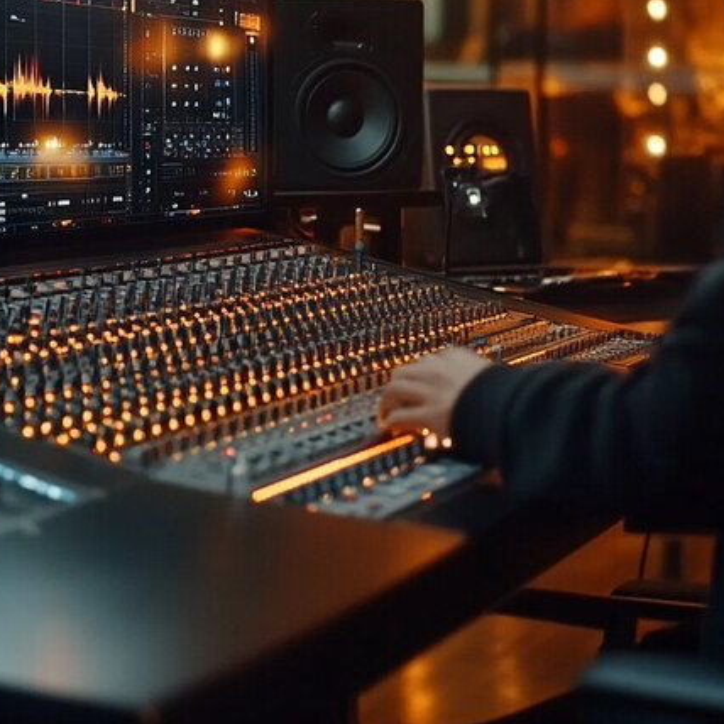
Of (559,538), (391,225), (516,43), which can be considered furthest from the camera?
(516,43)

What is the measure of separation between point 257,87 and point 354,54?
333 mm

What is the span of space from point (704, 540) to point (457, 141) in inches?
67.8

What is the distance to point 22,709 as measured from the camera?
0.61 m

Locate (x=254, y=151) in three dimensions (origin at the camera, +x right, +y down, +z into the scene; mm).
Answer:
(-136, -268, 1864)

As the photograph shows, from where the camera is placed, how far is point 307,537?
82 cm

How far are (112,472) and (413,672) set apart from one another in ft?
7.19

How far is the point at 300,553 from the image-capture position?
31.3 inches

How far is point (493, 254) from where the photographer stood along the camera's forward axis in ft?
7.92

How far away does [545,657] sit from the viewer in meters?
3.12

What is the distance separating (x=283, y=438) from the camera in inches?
39.2

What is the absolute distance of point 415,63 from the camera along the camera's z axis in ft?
7.28

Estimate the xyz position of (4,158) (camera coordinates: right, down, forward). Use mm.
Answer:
(-355, -202, 1439)

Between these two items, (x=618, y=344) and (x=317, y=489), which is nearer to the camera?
(x=317, y=489)

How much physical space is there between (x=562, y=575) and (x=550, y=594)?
2.02 m

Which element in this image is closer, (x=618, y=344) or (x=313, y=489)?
(x=313, y=489)

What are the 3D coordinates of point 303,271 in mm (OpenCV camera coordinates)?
(-63, -98, 1592)

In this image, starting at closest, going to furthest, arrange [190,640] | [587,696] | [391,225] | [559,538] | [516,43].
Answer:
[190,640] → [587,696] → [559,538] → [391,225] → [516,43]

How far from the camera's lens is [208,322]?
4.19 ft

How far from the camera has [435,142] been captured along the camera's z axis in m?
2.46

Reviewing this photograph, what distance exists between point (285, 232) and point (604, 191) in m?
3.69

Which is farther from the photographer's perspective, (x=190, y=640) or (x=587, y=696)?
(x=587, y=696)
